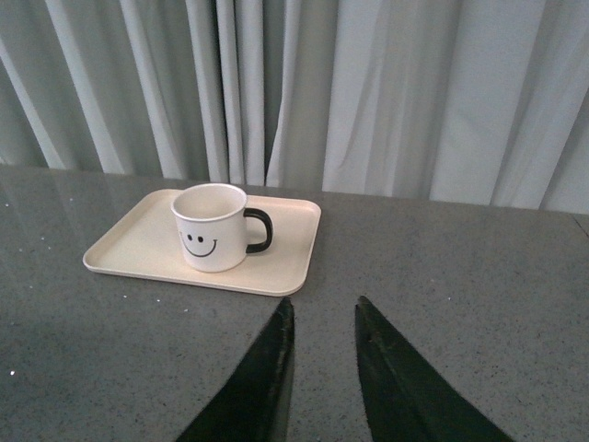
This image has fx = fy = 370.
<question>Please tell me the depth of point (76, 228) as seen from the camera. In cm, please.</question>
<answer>57.9 centimetres, roughly.</answer>
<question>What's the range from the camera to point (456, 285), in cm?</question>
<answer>I'd say 46.3 centimetres.</answer>
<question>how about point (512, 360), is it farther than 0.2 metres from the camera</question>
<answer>Yes</answer>
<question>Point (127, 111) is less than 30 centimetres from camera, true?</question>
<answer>No</answer>
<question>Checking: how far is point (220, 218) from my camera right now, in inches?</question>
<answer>It's about 16.8 inches away.</answer>
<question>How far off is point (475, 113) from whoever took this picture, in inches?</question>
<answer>21.3 inches, roughly.</answer>
